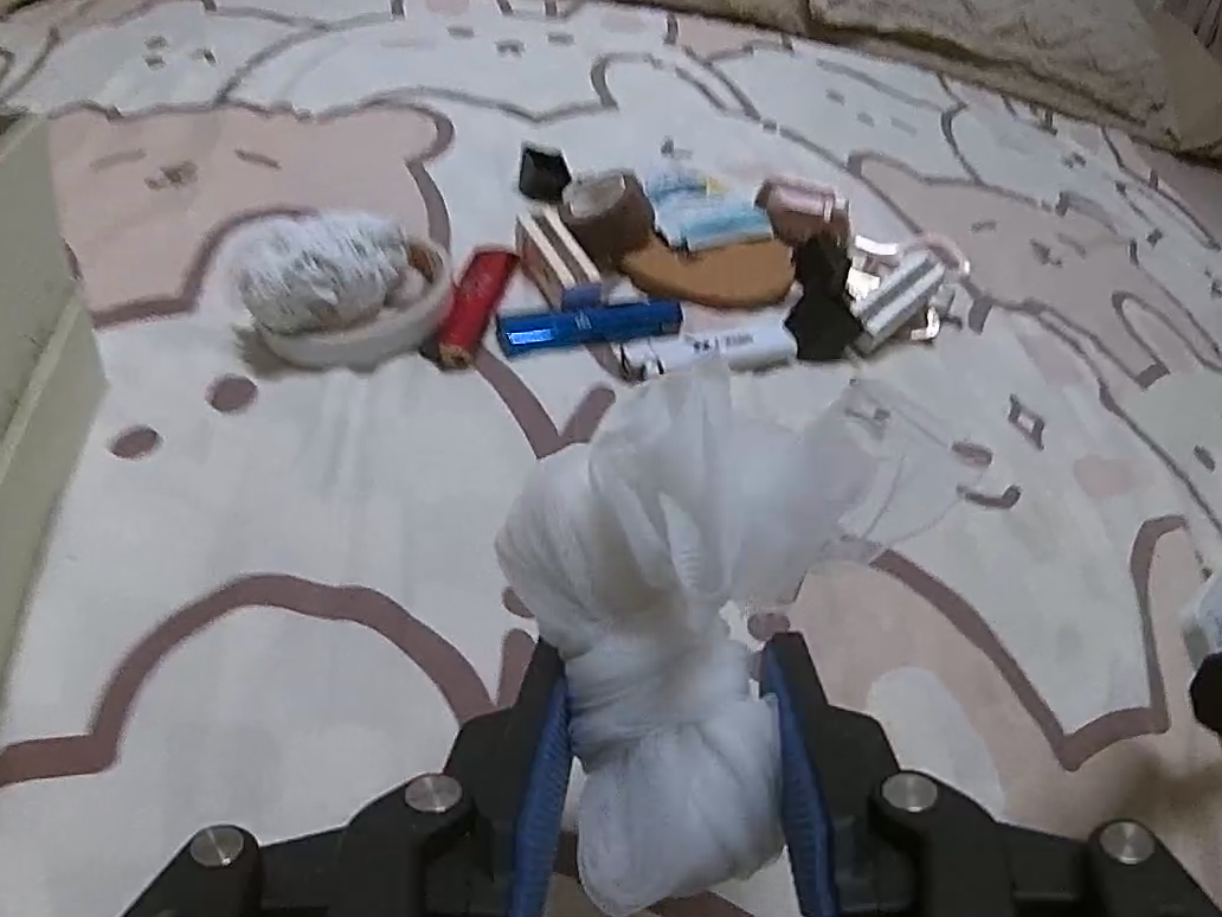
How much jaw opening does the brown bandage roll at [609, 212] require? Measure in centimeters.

4 centimeters

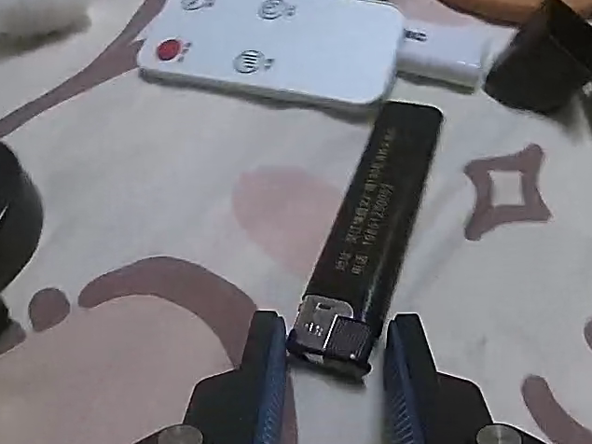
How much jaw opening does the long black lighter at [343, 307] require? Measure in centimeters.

2 centimeters

